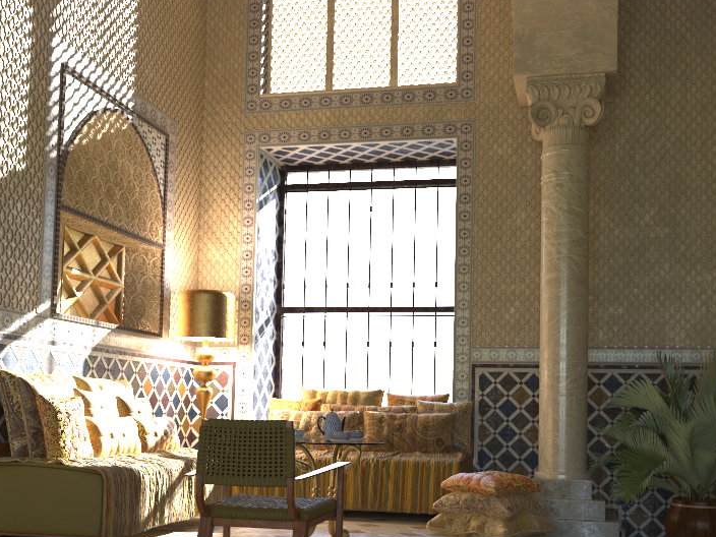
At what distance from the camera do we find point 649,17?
11.9m

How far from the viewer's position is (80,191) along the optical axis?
32.8 ft

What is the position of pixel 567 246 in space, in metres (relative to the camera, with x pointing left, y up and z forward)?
(-2.49, 0.26, 10.76)

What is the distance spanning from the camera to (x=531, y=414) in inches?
450

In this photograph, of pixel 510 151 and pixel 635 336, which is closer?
pixel 635 336

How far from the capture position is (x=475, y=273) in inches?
469

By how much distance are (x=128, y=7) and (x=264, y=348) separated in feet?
15.7

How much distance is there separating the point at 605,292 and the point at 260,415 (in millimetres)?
5059

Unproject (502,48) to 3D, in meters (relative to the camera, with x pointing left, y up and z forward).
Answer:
(-1.94, 2.91, 12.32)

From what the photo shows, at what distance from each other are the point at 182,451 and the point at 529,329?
465cm

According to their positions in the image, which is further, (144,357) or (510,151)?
(510,151)

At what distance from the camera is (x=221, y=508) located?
226 inches

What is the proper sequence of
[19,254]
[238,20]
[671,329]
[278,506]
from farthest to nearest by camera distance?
[238,20]
[671,329]
[19,254]
[278,506]

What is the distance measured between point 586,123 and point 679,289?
7.85 feet

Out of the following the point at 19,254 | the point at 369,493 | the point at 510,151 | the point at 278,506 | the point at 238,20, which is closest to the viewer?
the point at 278,506

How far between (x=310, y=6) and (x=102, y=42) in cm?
378

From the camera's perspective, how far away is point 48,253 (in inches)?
369

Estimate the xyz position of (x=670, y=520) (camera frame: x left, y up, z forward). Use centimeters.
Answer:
(-341, -273, 950)

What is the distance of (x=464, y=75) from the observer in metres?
12.4

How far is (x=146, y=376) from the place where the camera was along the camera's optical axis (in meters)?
11.3

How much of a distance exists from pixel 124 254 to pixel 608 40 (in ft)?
21.0

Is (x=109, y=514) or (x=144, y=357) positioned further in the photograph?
(x=144, y=357)

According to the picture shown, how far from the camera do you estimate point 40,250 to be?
30.3ft
